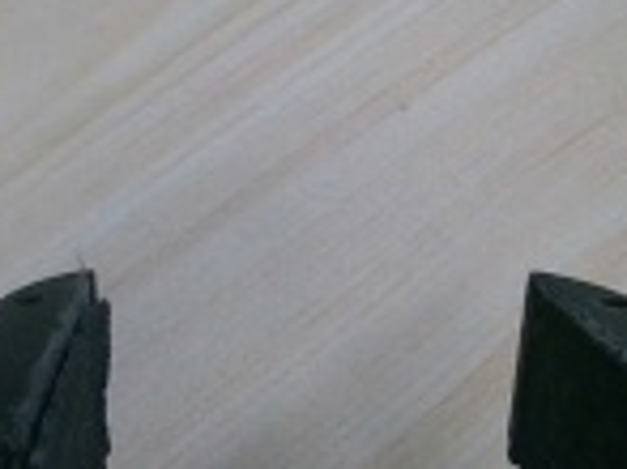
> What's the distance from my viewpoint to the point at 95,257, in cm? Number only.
15.2
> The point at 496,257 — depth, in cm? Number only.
16.2
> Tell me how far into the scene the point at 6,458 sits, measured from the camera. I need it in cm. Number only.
6.7
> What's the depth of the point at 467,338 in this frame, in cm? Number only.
15.3
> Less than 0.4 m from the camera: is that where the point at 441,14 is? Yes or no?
Yes
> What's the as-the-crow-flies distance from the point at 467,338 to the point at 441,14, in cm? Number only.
7.0
